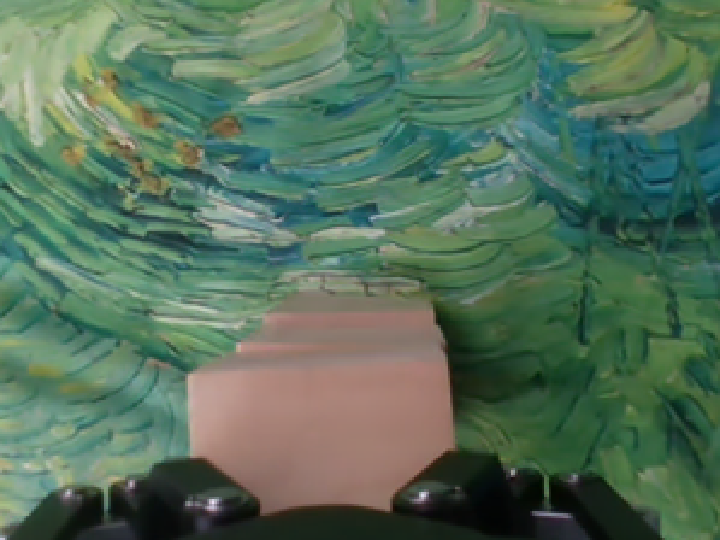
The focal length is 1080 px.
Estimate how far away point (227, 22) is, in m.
0.482
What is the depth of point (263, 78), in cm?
47.9
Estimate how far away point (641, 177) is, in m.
0.468
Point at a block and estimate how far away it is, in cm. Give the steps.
Position in the image: (323, 423)
Endpoints: (192, 437), (452, 425)
Apparent span = √((452 − 192)² + (437 − 425)²) = 260 px
Actual span ≈ 5.4 cm
Depth = focal length × actual span / apparent span = 1080 × 5.4 / 260 = 22.4 cm
